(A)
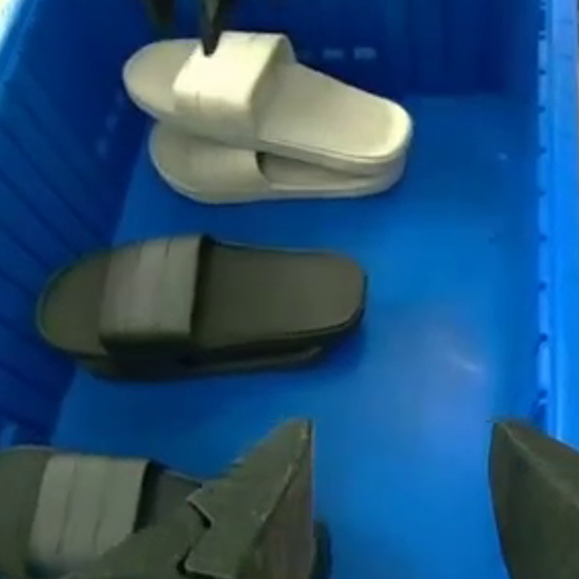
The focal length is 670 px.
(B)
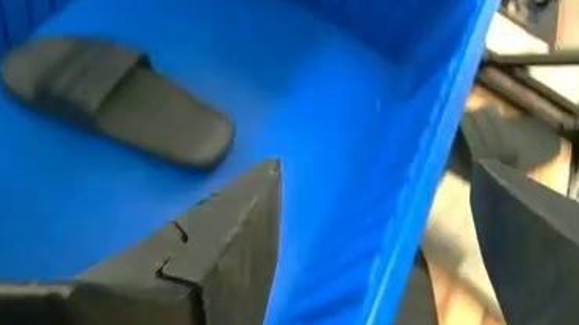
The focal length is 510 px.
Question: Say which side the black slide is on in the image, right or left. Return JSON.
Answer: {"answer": "left"}

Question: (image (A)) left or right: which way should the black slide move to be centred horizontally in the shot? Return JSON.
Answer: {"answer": "right"}

